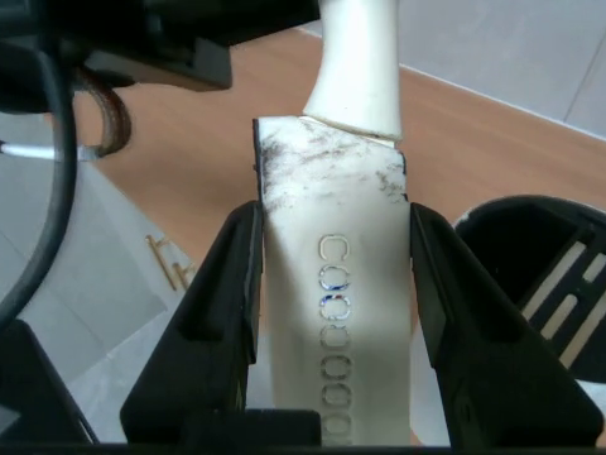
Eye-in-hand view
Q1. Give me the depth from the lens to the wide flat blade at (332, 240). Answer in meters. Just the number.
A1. 0.140

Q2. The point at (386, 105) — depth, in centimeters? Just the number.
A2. 15.2

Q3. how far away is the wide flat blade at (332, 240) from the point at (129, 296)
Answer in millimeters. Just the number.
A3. 1223

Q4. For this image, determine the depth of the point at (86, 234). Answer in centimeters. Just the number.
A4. 103.2

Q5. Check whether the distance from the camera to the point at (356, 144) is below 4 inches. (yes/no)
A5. no

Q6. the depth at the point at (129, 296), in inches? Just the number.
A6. 48.2

